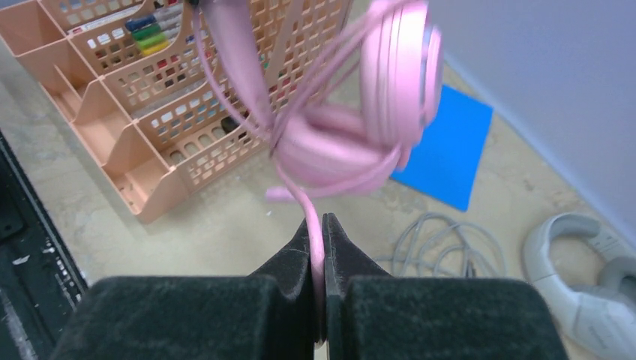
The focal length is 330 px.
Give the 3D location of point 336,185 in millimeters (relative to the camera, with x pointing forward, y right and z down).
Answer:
(257, 10, 0)

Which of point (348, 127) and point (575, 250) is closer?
point (348, 127)

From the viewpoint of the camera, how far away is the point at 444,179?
21.26 inches

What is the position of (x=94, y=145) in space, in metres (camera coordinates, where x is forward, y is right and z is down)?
(0.438, -0.312, -0.054)

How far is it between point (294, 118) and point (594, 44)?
49.8cm

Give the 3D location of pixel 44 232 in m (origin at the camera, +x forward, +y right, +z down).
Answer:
(0.405, -0.352, 0.060)

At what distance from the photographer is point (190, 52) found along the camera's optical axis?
47.9 centimetres

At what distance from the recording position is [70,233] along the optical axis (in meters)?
0.41

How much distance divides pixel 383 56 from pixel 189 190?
0.33 meters

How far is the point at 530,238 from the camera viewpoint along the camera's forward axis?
503 mm

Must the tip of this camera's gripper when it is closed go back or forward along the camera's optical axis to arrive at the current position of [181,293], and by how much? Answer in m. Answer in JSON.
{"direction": "back", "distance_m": 0.117}

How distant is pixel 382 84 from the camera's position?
0.720ft

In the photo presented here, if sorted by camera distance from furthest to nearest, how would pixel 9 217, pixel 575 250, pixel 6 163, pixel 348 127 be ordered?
pixel 575 250, pixel 6 163, pixel 9 217, pixel 348 127

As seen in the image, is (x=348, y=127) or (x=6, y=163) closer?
(x=348, y=127)

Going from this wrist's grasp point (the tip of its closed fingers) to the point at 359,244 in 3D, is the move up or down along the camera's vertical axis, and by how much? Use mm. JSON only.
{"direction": "down", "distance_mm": 70}

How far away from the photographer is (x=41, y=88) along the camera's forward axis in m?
0.48

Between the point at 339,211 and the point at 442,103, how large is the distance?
0.950 feet

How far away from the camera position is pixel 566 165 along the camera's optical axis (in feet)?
1.96

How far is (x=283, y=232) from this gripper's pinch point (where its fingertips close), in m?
0.32

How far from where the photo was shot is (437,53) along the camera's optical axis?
22.2 cm

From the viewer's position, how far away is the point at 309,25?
0.35 m

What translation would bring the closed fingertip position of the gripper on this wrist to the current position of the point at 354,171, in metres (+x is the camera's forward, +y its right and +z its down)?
(0.100, 0.025, -0.026)

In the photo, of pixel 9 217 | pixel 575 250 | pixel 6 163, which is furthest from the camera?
pixel 575 250

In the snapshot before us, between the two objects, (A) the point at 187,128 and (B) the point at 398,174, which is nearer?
(A) the point at 187,128

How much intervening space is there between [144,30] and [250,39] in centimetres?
29.9

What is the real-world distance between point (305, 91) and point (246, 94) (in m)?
0.05

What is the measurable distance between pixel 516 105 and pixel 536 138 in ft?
0.24
